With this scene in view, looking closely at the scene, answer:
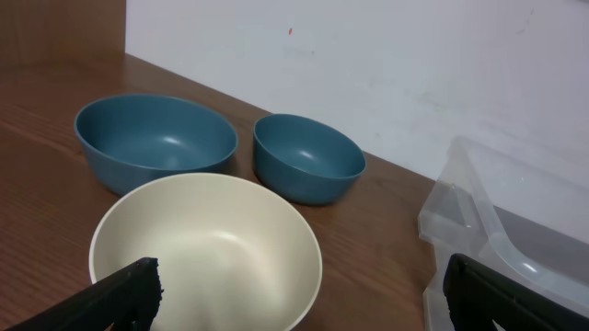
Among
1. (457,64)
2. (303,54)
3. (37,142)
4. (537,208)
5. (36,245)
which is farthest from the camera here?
(303,54)

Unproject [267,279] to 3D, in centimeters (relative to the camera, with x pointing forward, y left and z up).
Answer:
(27.6, 2.7, -10.4)

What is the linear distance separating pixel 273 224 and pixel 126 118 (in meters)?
0.243

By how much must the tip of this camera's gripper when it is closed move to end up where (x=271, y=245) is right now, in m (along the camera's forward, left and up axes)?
(0.196, 0.024, -0.044)

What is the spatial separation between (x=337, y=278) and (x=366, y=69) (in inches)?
14.88

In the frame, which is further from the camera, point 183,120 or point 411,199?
point 411,199

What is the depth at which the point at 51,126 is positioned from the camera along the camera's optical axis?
0.379 meters

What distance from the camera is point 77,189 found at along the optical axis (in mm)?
309

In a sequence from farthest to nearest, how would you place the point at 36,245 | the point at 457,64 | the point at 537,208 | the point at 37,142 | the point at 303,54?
the point at 303,54
the point at 457,64
the point at 537,208
the point at 37,142
the point at 36,245

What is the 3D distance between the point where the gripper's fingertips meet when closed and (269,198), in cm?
19.8

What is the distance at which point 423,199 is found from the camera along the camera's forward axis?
526mm

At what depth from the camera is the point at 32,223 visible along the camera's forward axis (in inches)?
10.37

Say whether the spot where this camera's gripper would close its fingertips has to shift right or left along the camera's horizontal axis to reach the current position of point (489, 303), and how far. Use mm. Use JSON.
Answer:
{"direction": "right", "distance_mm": 44}

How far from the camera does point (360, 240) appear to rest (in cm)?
38.1

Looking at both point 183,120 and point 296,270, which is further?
point 183,120

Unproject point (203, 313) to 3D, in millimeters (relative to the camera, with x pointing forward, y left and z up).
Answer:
(238, 75, -119)

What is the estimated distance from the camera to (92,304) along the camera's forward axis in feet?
0.216

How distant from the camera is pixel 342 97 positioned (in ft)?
1.883

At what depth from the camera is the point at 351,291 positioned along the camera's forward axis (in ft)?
1.016

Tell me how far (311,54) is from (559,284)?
479 mm

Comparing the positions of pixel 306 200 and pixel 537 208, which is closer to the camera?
pixel 306 200

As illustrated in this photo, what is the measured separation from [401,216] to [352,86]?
0.838ft

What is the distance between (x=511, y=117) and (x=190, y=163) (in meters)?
0.534

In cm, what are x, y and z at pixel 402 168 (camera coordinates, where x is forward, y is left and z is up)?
(60.2, -21.3, -0.5)

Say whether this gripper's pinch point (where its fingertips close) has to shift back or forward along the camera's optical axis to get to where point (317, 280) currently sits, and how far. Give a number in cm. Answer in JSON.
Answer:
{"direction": "forward", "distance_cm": 13.6}

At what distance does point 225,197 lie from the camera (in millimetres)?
297

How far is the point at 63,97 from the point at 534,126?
765 millimetres
